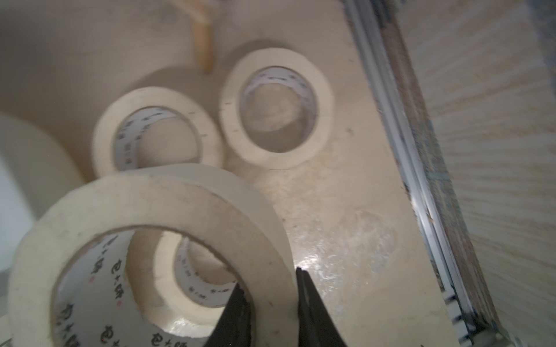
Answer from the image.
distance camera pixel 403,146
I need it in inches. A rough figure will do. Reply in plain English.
Roughly 12 inches.
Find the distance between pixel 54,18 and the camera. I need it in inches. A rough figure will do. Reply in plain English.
Around 8 inches.
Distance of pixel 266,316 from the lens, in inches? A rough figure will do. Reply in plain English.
The depth is 3 inches.
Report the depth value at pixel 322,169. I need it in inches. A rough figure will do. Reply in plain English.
9 inches, roughly.
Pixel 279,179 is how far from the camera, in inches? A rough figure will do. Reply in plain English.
The camera is 9 inches from pixel 279,179.
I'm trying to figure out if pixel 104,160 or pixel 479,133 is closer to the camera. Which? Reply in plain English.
Pixel 104,160 is closer.
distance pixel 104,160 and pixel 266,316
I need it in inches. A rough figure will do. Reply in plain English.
It's about 8 inches.
